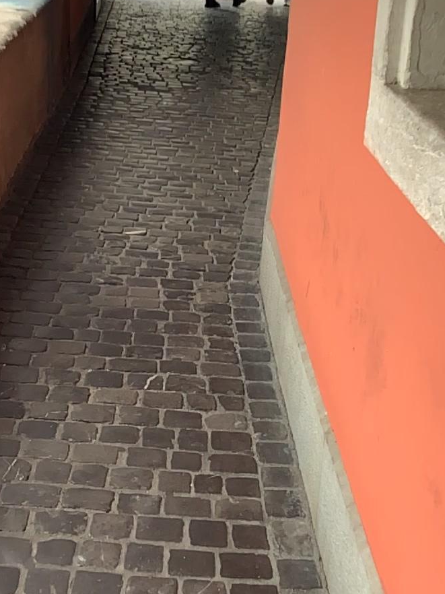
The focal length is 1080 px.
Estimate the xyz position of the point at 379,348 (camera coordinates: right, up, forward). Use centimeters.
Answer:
(28, -9, 193)

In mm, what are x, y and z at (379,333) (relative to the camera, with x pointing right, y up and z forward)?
(281, -64, 1940)

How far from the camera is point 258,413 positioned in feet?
9.04

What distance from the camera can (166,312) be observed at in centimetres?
332

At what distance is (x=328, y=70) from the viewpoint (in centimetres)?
292

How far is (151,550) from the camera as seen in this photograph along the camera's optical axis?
218cm

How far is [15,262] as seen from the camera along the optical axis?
3612 mm

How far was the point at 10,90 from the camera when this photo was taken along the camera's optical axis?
4.20m

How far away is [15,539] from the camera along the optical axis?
2.18 meters

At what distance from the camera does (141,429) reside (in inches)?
104

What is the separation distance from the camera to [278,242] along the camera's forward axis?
10.5 ft
